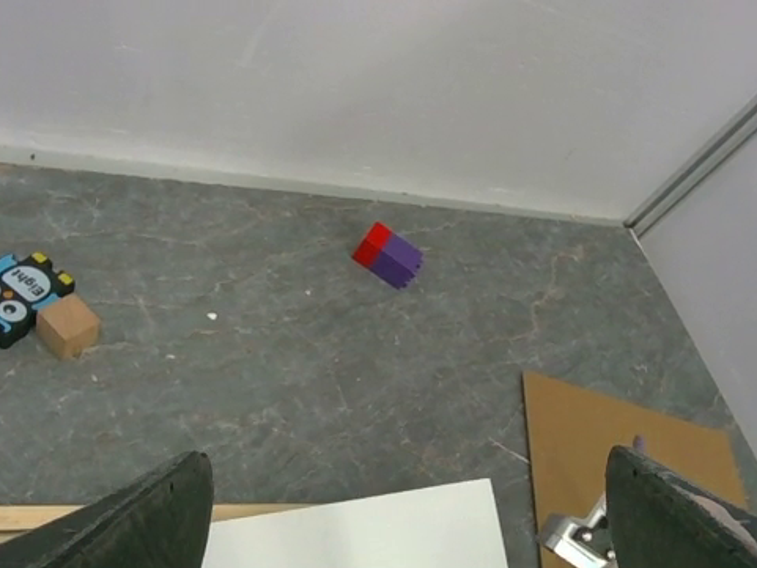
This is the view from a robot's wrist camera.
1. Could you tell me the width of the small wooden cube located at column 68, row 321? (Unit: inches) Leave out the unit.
1.5
